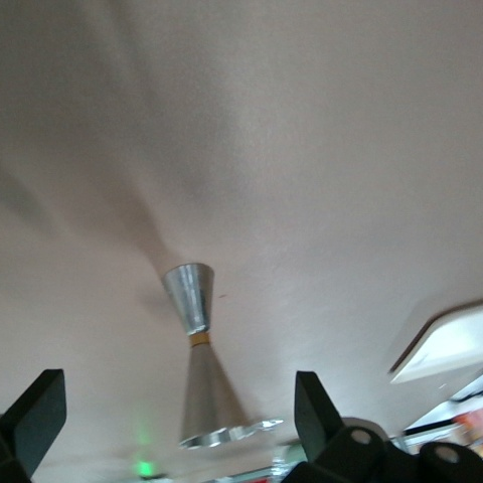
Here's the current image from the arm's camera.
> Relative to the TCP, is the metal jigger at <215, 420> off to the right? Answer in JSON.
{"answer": true}
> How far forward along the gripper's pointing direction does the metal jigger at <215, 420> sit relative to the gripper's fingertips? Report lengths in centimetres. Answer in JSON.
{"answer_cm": 5.7}
